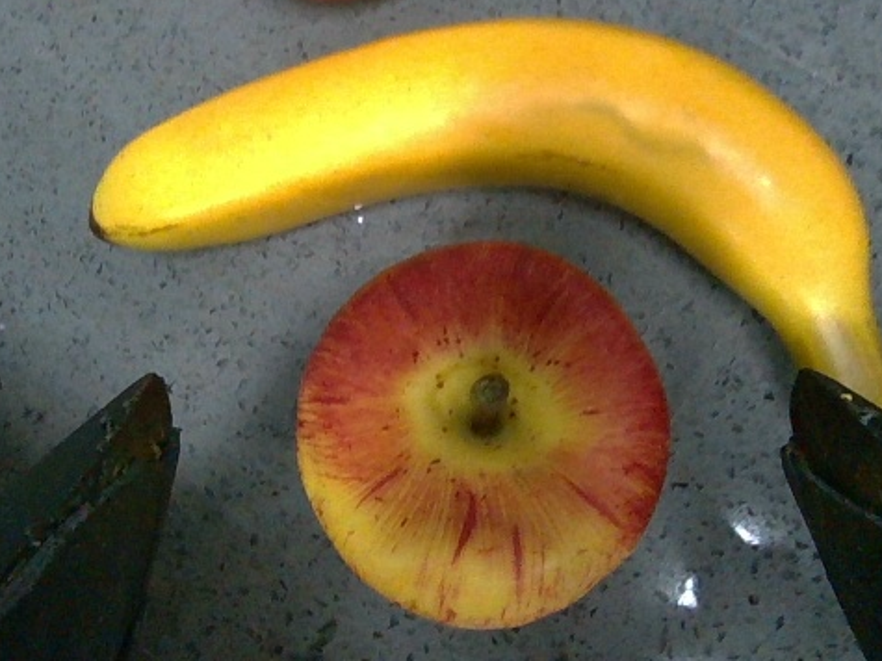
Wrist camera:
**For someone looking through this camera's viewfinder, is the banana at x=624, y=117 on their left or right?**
Right.

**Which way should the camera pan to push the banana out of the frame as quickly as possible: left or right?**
Left.

